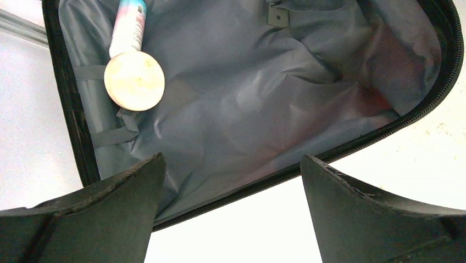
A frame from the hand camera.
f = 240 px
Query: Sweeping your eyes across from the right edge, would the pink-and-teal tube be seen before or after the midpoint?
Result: After
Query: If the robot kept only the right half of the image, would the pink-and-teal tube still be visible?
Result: No
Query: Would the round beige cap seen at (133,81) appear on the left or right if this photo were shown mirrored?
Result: Right
